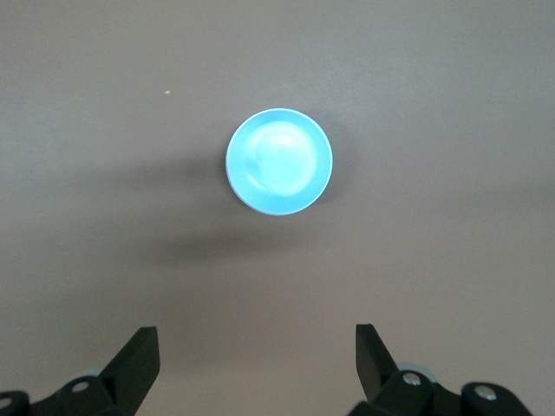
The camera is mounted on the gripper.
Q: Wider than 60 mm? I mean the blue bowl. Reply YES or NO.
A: YES
